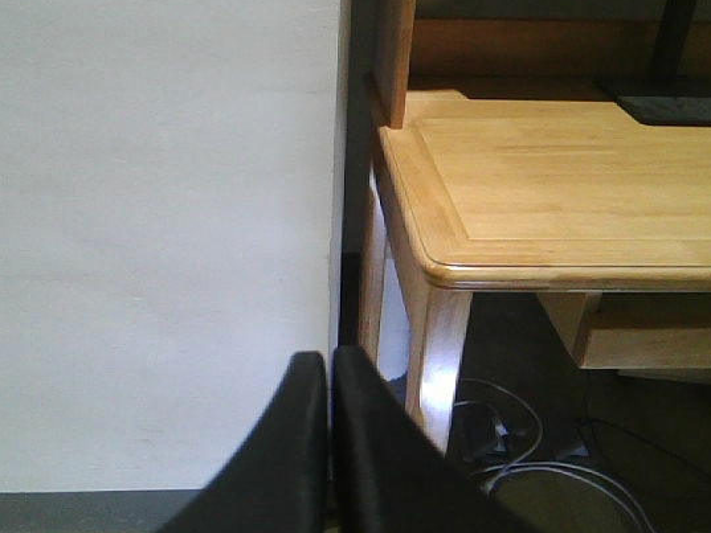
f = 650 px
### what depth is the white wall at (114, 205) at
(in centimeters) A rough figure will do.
79cm

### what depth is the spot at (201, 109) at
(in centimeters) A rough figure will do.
73cm

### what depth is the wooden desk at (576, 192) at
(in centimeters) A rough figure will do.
64cm

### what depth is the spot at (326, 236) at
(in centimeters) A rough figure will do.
84cm

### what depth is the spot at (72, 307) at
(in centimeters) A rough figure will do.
86cm

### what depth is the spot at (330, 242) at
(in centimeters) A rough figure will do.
84cm

